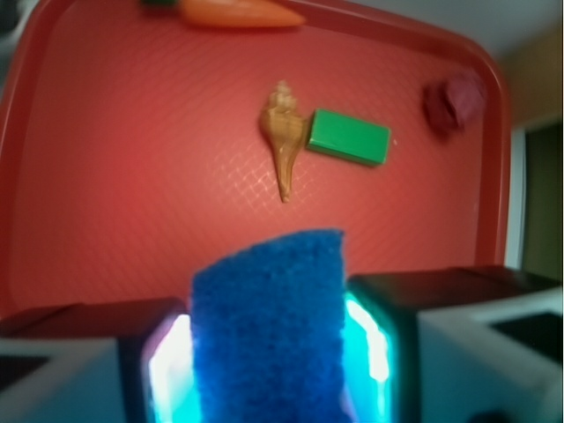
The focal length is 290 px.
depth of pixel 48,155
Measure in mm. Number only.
206

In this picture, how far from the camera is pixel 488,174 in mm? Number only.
237

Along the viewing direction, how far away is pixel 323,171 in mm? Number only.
226

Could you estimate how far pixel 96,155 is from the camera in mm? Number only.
210

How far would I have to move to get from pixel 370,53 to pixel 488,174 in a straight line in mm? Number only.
144

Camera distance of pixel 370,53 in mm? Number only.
233

